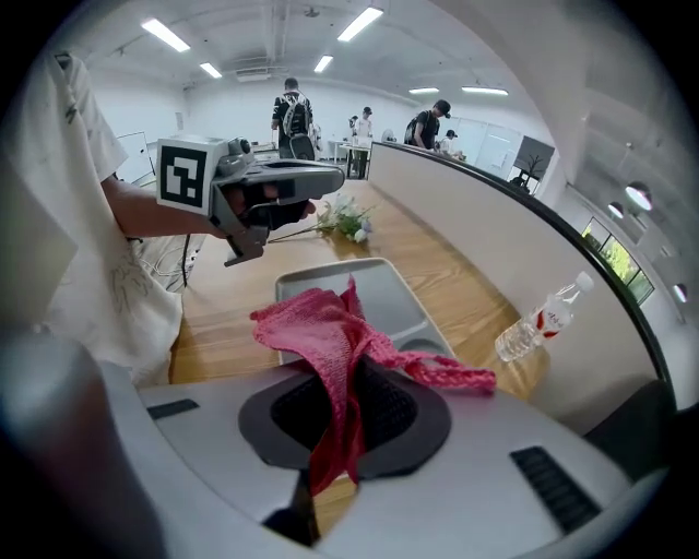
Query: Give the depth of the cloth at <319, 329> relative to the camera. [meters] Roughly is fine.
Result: 0.11 m
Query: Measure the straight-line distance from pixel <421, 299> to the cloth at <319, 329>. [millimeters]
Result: 299 mm
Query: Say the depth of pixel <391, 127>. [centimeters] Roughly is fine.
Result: 428 cm
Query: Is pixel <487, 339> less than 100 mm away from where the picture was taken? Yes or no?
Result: No
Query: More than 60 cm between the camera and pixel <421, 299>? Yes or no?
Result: No
